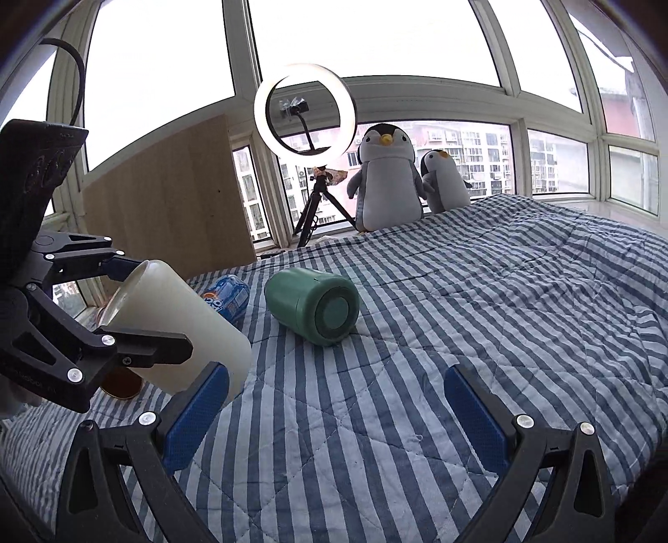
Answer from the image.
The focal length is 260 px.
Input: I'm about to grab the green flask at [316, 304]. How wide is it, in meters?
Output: 0.068
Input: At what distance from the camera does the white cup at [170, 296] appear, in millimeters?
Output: 103
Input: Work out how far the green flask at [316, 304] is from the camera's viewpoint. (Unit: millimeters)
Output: 245
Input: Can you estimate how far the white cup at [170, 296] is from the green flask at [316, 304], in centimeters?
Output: 15.4
